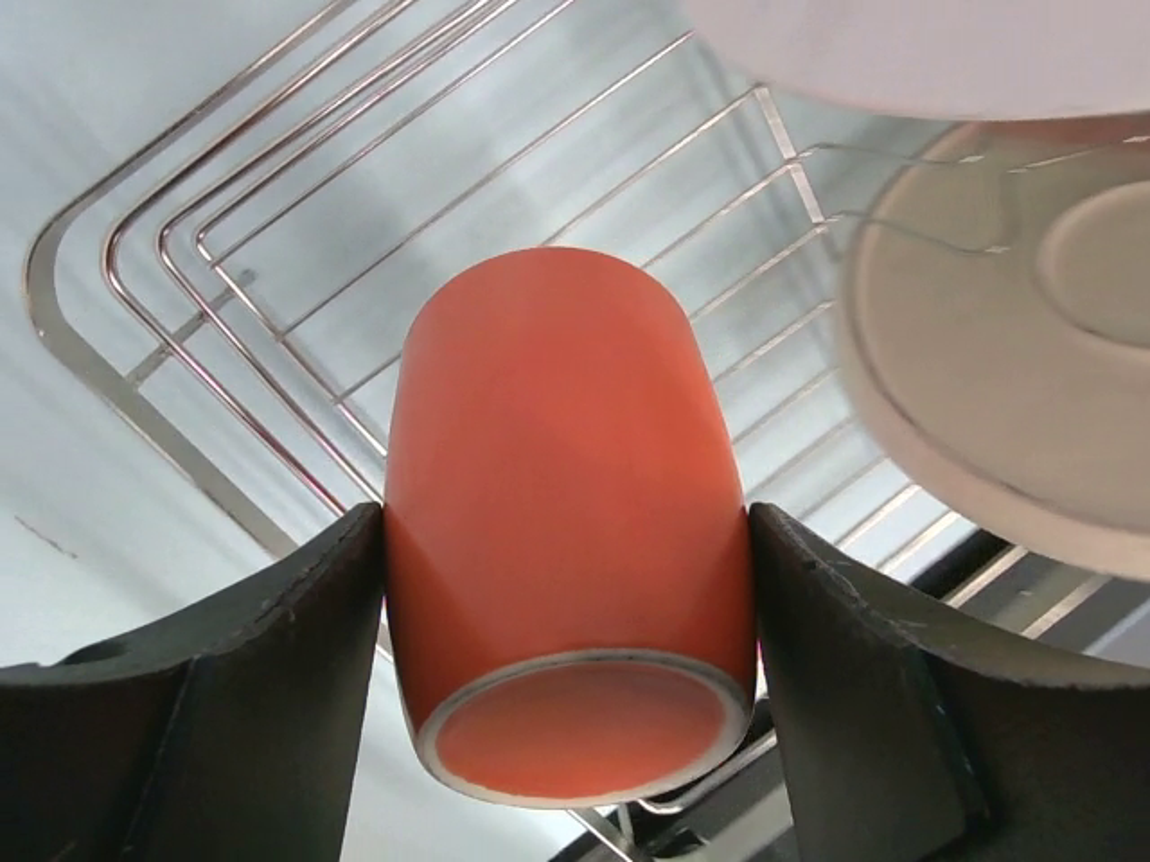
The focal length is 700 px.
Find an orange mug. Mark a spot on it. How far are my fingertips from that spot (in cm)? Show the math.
Where the fingertips would meet: pixel (572, 520), depth ≈ 14.9 cm
Orange mug: pixel (572, 609), depth ≈ 10.5 cm
Forward = object depth - fingertip depth = 10.5 - 14.9 = -4.4 cm
Right of the fingertips ≈ 0.1 cm
Down from the fingertips ≈ 0.8 cm
Straight-line distance = sqrt(forward^2 + right^2 + down^2) = sqrt((-4.4)^2 + 0.1^2 + 0.8^2) = 4.5 cm
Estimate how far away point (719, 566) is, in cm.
11.9
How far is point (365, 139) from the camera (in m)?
0.243
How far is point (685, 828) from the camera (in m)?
0.429
